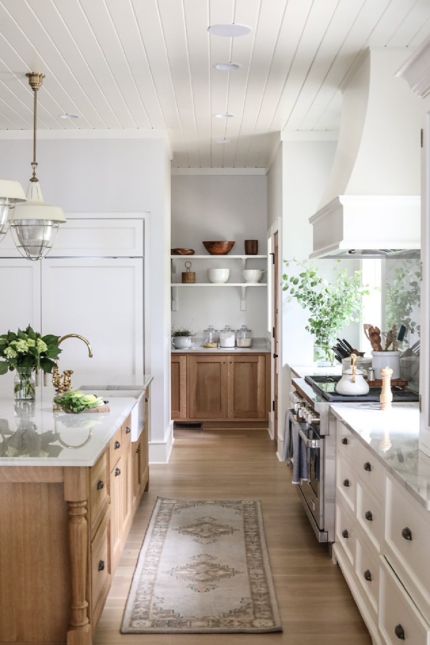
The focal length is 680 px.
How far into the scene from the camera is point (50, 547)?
2645mm

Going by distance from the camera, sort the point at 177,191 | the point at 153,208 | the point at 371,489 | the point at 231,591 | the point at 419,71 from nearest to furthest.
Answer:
the point at 419,71, the point at 371,489, the point at 231,591, the point at 153,208, the point at 177,191

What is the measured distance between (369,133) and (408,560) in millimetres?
2382

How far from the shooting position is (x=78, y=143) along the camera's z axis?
5.70 m

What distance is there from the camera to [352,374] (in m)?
3.81

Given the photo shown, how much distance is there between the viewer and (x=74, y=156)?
5699mm

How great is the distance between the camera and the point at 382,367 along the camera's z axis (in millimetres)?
4125

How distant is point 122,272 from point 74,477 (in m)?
3.36

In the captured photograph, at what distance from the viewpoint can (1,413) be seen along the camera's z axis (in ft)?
11.4

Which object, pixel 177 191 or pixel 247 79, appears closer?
pixel 247 79

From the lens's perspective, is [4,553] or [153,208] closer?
[4,553]

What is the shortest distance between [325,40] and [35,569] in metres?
2.92

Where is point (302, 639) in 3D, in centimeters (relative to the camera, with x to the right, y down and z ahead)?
(37, 133, 287)

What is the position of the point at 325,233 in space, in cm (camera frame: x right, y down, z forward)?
(69, -56, 429)

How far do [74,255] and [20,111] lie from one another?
1.25m

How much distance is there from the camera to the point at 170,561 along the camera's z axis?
3.71 m

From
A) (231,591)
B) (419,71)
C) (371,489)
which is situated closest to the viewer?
(419,71)

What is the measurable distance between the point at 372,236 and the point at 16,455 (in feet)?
7.25

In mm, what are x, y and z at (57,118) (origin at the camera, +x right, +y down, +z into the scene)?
(-1215, -1573, 5266)

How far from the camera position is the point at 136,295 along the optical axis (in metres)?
5.75

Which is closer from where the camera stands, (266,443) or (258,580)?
(258,580)

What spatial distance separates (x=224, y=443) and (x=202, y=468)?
3.19 feet

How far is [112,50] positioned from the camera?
3758 millimetres
